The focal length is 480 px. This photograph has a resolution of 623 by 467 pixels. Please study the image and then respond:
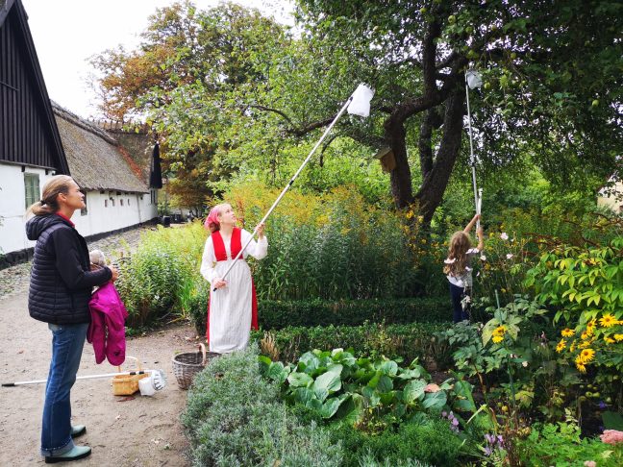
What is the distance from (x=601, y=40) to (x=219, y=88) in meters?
5.92

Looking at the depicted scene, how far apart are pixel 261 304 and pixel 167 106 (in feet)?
11.6

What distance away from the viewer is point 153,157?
95.5ft

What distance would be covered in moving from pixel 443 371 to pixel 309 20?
5.46m

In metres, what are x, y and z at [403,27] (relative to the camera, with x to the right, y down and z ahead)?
(1.23, -2.76, 6.39)

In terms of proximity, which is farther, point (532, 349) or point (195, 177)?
point (195, 177)

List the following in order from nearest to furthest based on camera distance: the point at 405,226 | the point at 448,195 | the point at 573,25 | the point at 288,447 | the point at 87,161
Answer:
the point at 288,447
the point at 573,25
the point at 405,226
the point at 448,195
the point at 87,161

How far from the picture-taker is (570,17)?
15.8ft

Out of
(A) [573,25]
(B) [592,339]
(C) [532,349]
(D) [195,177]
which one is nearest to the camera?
(B) [592,339]

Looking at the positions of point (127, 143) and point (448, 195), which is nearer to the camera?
point (448, 195)

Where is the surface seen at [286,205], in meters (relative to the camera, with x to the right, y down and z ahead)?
(-0.40, -0.46, 7.73)

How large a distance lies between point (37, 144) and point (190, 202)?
13718 millimetres

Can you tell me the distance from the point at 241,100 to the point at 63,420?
19.0ft

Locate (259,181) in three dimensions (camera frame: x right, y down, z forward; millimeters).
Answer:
(-1220, -1220, 11125)

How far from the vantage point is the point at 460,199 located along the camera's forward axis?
43.3ft

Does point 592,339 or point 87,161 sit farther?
point 87,161

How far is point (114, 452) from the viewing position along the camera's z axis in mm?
3518

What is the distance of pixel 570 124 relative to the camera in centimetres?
655

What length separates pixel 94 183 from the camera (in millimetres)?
18453

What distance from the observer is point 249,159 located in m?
9.02

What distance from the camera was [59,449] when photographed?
3344 millimetres

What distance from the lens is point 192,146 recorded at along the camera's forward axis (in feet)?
27.5

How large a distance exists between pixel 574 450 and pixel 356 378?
1624 millimetres
